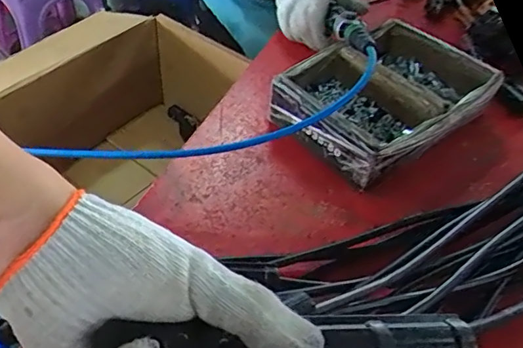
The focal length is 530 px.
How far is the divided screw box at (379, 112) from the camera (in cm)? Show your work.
Opposite edges: (270, 119), (503, 76)
Physical span ~ 31.4 cm
Apparent span = sqrt((503 - 270)**2 + (119 - 76)**2) = 237 px
Distance from the camera = focal length * physical span / apparent span = 530 * 31.4 / 237 = 70.2 cm
